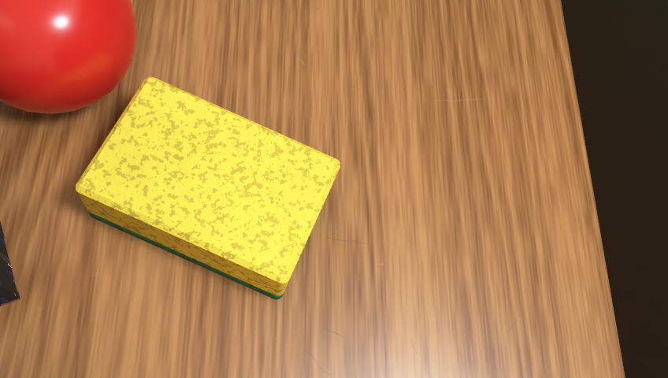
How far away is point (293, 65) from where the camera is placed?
30.5 cm

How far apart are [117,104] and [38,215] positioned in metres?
0.060

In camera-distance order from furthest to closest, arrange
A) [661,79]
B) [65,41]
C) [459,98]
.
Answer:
[661,79], [459,98], [65,41]

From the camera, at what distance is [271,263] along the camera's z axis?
23.5 cm

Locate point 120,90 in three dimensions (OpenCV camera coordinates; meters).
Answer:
(-0.096, -0.044, 0.285)

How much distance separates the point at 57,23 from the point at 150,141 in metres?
0.053

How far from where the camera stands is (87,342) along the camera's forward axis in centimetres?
24.3

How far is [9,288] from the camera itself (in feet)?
0.760

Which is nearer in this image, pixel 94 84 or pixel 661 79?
pixel 94 84

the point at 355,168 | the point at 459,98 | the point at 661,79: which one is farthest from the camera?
the point at 661,79

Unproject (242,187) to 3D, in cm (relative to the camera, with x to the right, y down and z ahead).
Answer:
(-3.5, -0.1, 24.4)

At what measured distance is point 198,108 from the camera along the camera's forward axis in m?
0.254

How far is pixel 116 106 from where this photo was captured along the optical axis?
28.2 centimetres

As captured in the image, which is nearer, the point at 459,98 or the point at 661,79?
the point at 459,98

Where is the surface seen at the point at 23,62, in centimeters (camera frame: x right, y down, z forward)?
(-11.2, -4.5, 22.7)

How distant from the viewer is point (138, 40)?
0.973 feet

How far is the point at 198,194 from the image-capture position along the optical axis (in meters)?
0.240

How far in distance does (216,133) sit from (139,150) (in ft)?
0.099

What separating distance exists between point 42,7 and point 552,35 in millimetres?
250

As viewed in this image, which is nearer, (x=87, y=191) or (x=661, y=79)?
(x=87, y=191)

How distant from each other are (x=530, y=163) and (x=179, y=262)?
17.1 cm

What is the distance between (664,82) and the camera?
1.549ft
